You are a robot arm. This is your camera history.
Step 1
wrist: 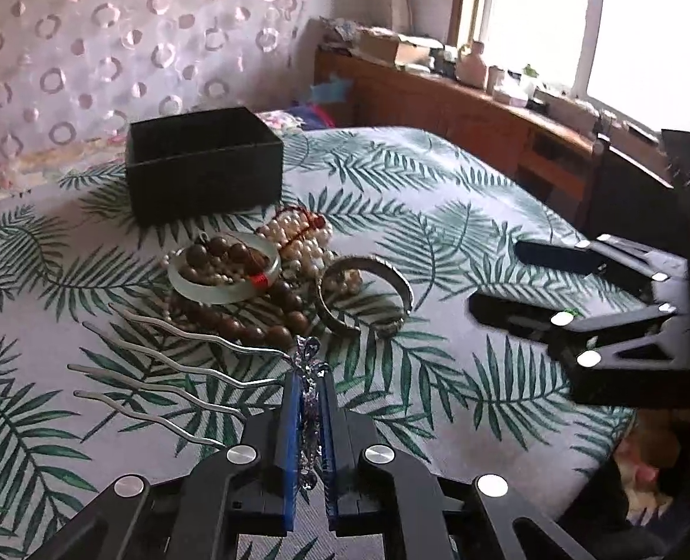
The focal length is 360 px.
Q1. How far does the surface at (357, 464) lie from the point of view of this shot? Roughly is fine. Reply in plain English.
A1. 8 cm, roughly.

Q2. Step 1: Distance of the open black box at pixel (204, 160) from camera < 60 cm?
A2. Yes.

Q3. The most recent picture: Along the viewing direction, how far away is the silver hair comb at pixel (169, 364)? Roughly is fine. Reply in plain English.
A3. Around 17 cm.

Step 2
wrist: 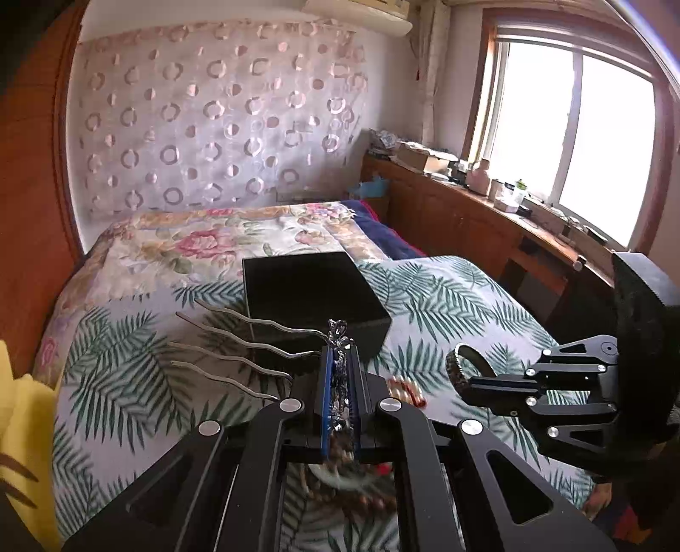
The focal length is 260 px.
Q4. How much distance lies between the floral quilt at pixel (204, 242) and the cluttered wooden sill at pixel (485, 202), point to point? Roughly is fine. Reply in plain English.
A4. ~147 cm

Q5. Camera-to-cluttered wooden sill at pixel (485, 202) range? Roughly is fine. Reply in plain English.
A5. 128 cm from the camera.

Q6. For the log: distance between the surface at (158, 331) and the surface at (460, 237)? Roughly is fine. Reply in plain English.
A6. It's about 155 cm.

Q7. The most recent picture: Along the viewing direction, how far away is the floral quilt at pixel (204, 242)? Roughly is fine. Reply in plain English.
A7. Depth: 96 cm.

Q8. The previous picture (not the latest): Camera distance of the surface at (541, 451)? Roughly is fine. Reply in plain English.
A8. About 16 cm.

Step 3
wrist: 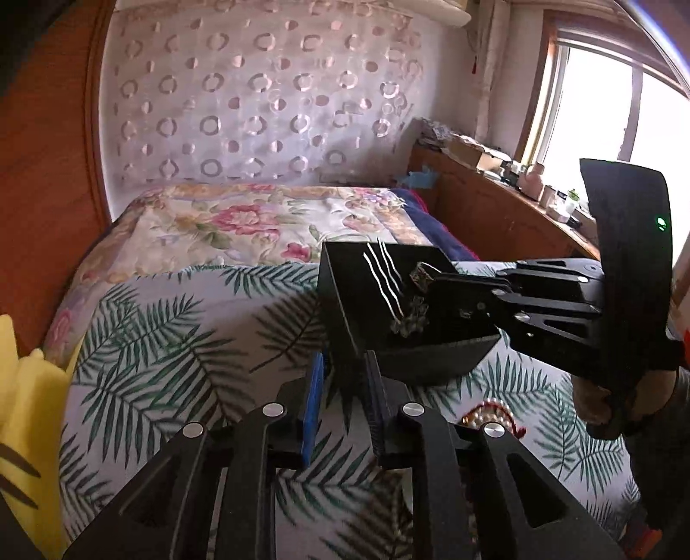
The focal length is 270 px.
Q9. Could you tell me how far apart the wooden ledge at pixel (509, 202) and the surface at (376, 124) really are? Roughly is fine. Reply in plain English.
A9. They're about 114 cm apart.

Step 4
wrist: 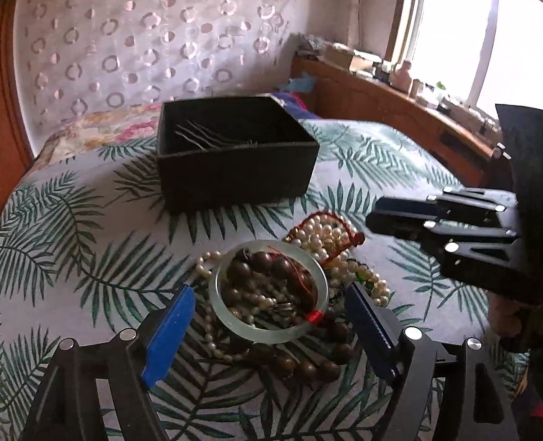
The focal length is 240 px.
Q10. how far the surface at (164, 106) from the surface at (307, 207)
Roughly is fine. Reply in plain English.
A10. Around 19 cm.

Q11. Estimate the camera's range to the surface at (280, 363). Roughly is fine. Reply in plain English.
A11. It's about 11 cm away.

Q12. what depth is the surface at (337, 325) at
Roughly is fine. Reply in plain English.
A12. Roughly 13 cm from the viewpoint.

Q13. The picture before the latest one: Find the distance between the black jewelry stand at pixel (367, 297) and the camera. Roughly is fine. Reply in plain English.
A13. 26 cm from the camera.

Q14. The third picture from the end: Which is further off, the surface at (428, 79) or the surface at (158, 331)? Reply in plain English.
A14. The surface at (428, 79) sits farther back.

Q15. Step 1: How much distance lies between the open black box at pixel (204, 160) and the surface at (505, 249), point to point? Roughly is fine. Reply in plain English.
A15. They're about 27 cm apart.

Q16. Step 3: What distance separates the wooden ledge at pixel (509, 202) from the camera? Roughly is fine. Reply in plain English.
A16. The camera is 123 cm from the wooden ledge at pixel (509, 202).

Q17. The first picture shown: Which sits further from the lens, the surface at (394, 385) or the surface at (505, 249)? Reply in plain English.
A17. The surface at (505, 249) is deeper.

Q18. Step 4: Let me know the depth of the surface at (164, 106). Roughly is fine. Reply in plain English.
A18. Its depth is about 21 cm.

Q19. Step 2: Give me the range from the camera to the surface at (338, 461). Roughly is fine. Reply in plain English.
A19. It's 16 cm away.

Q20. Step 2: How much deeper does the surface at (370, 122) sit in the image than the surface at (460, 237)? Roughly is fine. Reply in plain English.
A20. Roughly 48 cm farther from the camera.

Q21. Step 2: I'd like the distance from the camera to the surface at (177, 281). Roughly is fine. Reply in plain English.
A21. About 73 cm.

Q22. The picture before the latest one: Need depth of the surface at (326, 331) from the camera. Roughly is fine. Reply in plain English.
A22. The depth is 23 cm.

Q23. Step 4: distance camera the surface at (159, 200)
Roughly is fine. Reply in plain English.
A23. About 19 cm.

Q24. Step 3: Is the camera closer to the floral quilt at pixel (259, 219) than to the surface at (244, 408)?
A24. No.

